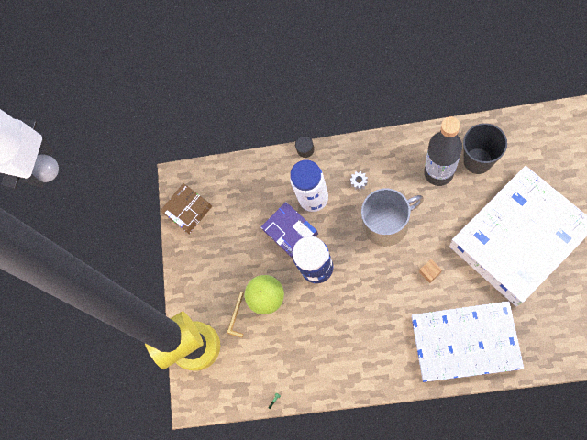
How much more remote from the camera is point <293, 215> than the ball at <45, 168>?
31 centimetres
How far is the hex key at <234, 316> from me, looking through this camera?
125 centimetres
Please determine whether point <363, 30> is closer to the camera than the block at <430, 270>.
nope
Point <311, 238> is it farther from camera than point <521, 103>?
nope
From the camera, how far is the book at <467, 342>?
116 centimetres
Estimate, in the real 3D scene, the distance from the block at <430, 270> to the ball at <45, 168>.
70 centimetres
